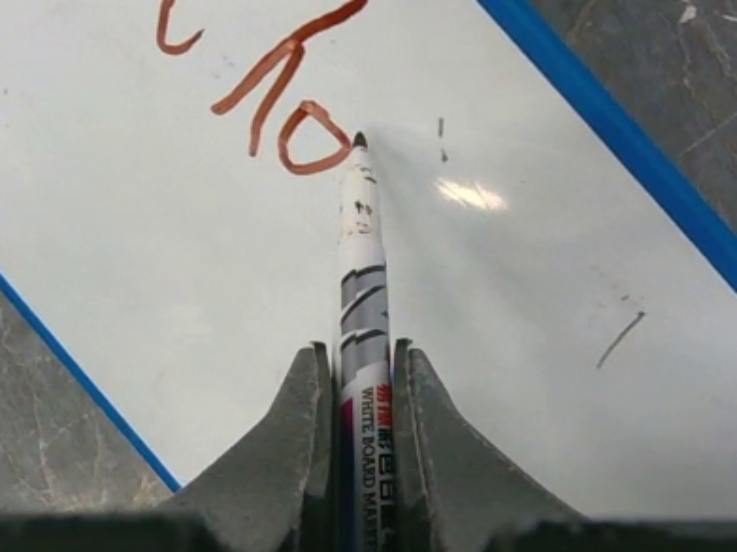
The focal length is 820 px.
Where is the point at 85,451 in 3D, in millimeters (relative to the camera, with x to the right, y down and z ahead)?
(-111, 69, 320)

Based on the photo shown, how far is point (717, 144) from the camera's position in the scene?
0.312 m

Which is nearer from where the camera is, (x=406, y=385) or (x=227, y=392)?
(x=406, y=385)

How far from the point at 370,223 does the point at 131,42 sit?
0.098 meters

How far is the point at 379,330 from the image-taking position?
0.142 m

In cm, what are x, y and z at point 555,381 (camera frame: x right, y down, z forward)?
(4.3, 2.4, 18.8)

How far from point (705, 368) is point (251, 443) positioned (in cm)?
10.9

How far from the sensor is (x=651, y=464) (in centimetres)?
18.3

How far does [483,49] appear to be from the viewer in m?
0.164

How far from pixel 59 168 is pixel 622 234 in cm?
17.3

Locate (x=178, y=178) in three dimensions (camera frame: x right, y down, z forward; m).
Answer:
(-0.053, -0.027, 0.227)

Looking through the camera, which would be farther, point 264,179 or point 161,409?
point 161,409

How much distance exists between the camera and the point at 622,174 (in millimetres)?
160

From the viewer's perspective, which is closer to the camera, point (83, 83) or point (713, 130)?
point (83, 83)

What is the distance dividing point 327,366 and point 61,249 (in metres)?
0.173

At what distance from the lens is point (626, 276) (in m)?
0.168

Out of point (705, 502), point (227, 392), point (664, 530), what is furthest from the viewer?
point (227, 392)

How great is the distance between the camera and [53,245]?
27.2 cm

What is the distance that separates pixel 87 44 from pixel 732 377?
0.600ft

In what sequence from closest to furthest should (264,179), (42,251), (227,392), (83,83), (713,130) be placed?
(264,179) → (83,83) → (227,392) → (42,251) → (713,130)

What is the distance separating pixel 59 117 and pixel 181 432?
0.110 m

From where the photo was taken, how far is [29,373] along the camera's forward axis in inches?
12.65

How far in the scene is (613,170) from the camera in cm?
16.1
